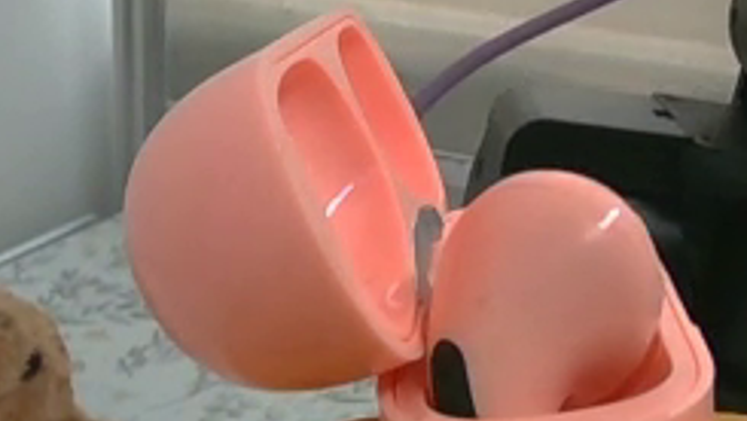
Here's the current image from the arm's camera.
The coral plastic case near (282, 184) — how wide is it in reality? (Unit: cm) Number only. 2.2
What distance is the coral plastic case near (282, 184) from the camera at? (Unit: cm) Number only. 7.2
